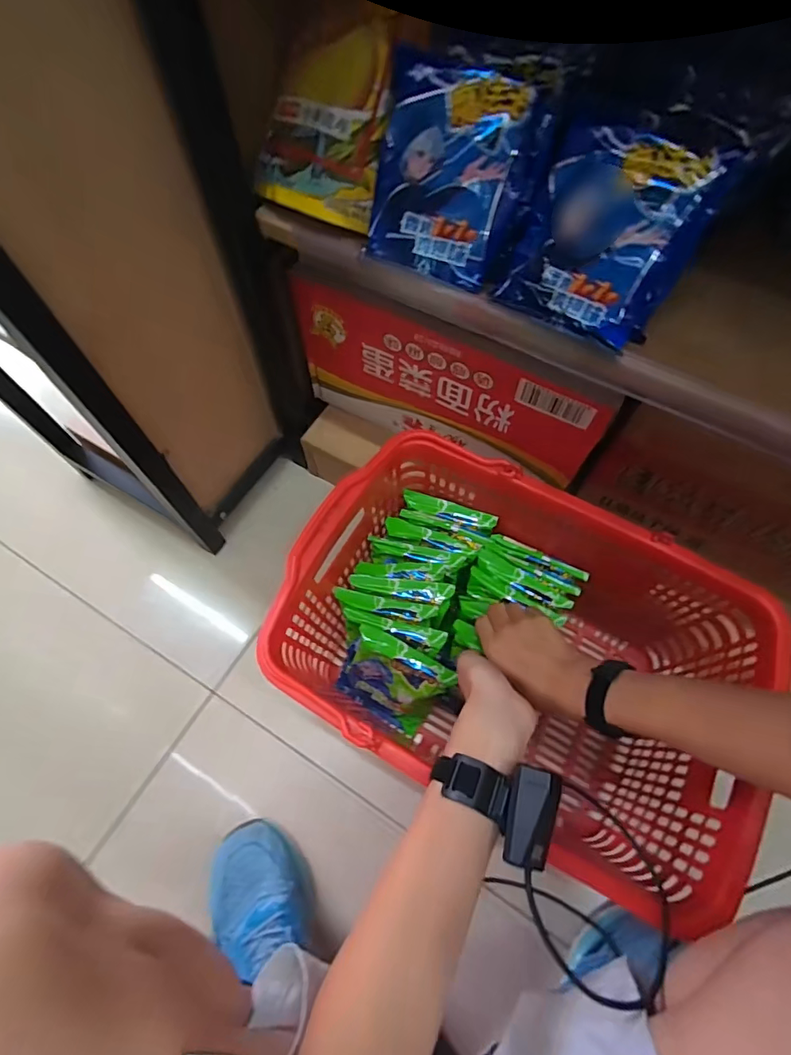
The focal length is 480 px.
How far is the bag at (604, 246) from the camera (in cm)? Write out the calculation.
Edge pixels: (683, 113), (578, 335)
Real span ≈ 19.9 cm
Span in the image = √((683 - 578)² + (335 - 113)²) = 246 px
Distance = focal length · real span / span in the image = 480 · 19.9 / 246 = 38.8 cm
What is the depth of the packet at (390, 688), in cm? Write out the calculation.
Edge pixels: (353, 630), (448, 695)
Real span ≈ 14.8 cm
Span in the image = √((448 - 353)² + (695 - 630)²) = 115 px
Distance = focal length · real span / span in the image = 480 · 14.8 / 115 = 61.8 cm
